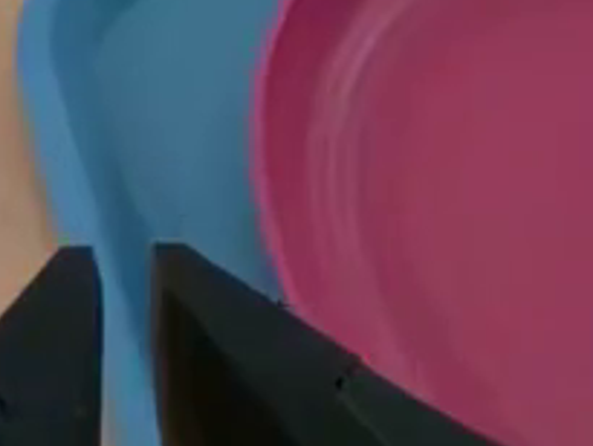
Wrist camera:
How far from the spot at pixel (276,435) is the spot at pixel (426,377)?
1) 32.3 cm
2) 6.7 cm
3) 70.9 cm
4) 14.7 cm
4

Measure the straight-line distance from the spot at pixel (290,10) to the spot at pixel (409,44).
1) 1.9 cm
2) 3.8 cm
2

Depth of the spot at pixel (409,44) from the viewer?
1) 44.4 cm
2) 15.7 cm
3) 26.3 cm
3

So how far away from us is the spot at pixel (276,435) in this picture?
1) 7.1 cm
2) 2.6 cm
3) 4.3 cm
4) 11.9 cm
1

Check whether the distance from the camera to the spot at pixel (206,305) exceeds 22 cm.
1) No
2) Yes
1

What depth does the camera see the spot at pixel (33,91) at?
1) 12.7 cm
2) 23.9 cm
2

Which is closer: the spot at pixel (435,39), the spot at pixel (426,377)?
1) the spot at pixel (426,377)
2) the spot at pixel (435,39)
1

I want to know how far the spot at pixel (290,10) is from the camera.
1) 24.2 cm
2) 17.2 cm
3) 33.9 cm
1

